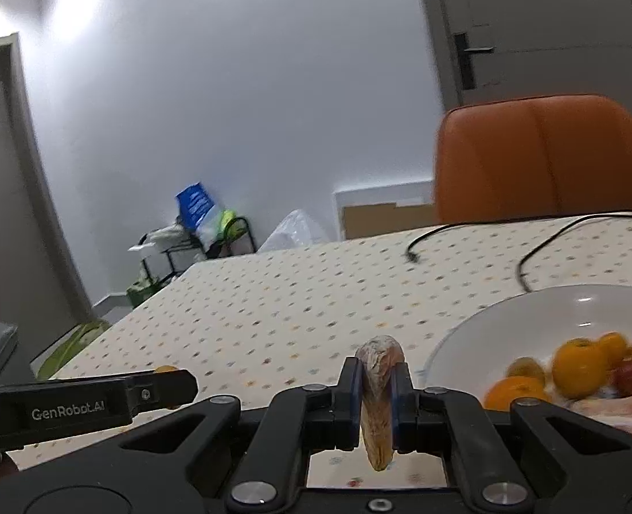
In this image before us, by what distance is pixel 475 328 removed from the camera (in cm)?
27.5

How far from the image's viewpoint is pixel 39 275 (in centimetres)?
246.6

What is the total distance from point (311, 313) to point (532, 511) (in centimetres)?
39.4

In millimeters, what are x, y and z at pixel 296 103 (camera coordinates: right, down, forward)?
(-98, -673, 1808)

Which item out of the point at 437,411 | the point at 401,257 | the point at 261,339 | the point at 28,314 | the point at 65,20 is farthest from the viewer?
the point at 28,314

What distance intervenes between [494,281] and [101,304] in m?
2.933

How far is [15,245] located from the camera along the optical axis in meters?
2.295

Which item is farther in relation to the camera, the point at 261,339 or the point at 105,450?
the point at 261,339

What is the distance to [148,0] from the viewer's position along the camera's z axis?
6.056ft

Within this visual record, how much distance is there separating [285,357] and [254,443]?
30.8cm

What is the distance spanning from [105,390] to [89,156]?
8.828 ft

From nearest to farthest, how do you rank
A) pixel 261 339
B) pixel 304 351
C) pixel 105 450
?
pixel 105 450 < pixel 304 351 < pixel 261 339

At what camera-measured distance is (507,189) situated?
0.628m

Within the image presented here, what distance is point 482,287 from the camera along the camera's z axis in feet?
1.298

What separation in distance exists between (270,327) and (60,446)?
0.815 feet

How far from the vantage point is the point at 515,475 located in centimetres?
5.5

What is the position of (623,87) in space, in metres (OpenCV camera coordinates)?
(1.177, -0.692, 1.270)

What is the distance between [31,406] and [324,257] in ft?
1.571

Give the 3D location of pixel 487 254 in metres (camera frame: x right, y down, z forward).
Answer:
(0.195, -0.003, 0.461)

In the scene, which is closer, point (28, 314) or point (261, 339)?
point (261, 339)

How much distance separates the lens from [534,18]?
131.1 centimetres

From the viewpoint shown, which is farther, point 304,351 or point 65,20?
point 65,20

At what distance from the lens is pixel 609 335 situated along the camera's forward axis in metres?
0.227
